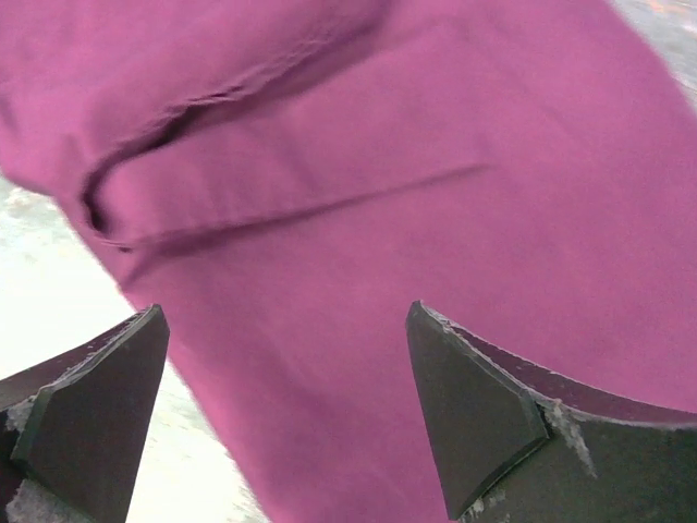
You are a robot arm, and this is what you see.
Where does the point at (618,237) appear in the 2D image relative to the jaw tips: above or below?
Above.
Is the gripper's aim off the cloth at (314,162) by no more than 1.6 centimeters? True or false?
False.
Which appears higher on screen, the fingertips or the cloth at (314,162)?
The cloth at (314,162).
